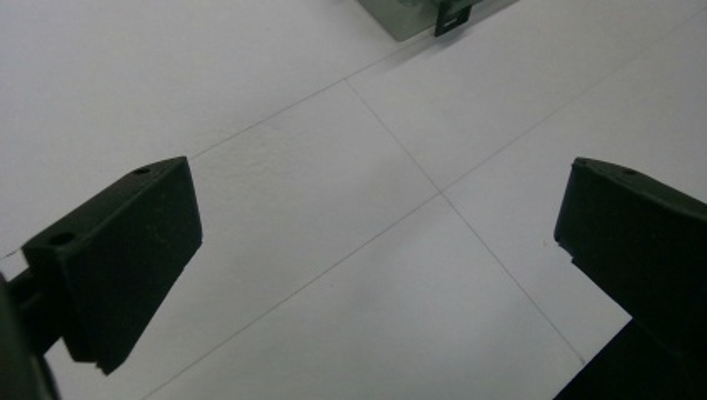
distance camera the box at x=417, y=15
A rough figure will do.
Around 22 cm

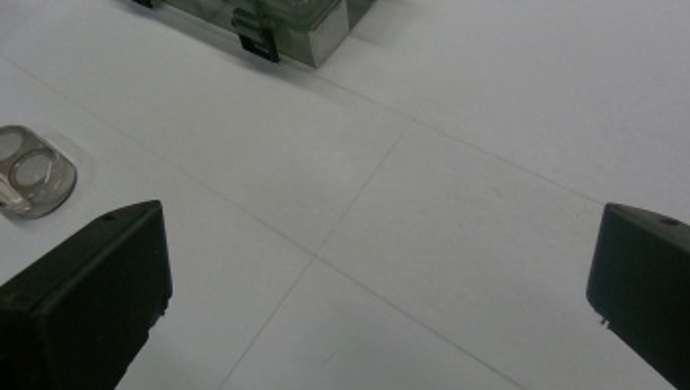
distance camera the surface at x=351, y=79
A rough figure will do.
Around 25 cm

